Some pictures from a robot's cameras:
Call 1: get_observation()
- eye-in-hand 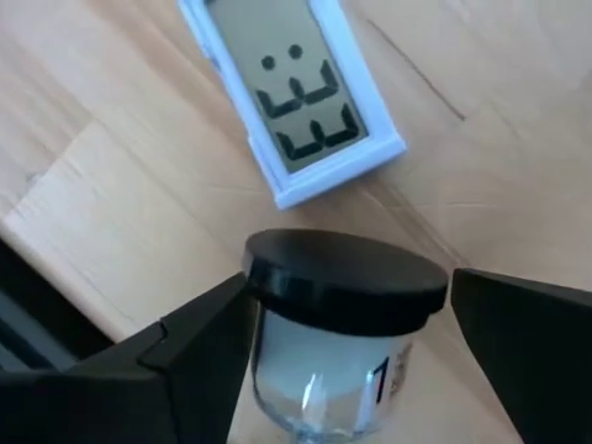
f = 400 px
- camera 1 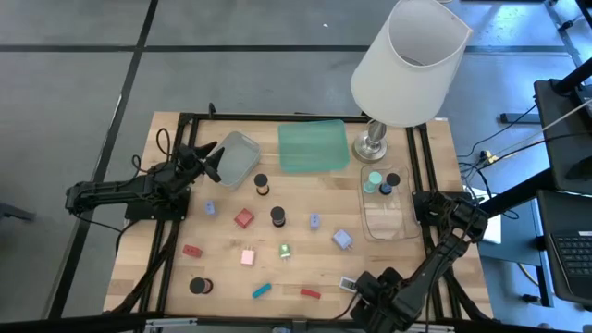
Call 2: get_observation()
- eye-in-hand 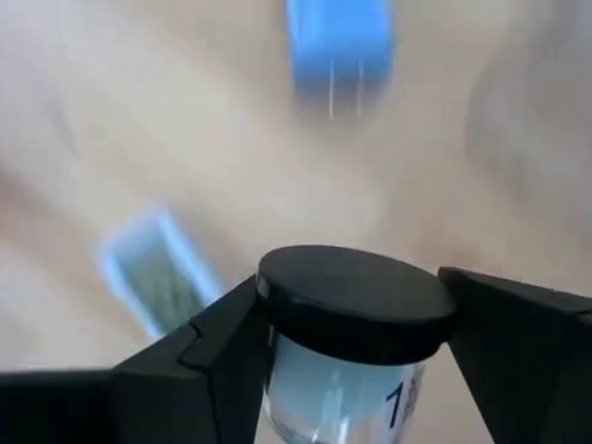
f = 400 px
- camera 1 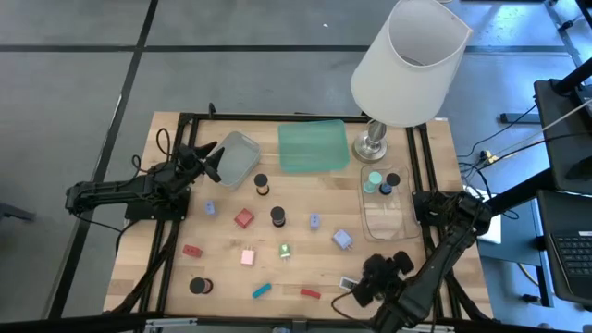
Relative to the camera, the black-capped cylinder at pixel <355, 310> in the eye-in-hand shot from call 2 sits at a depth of 7.3 cm.
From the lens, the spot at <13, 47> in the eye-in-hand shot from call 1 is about 11.6 cm away.
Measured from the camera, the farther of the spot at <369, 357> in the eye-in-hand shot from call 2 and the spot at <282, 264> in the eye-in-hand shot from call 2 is the spot at <282, 264> in the eye-in-hand shot from call 2.
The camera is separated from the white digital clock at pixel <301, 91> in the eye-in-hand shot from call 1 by 9.8 cm.
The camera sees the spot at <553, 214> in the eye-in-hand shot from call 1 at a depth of 10.7 cm.
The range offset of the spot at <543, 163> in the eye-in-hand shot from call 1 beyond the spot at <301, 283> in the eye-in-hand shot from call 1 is 2.7 cm.
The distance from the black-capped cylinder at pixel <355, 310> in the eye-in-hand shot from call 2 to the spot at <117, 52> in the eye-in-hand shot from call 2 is 19.6 cm.
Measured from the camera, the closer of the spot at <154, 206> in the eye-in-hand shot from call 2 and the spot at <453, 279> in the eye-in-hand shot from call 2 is the spot at <453, 279> in the eye-in-hand shot from call 2.
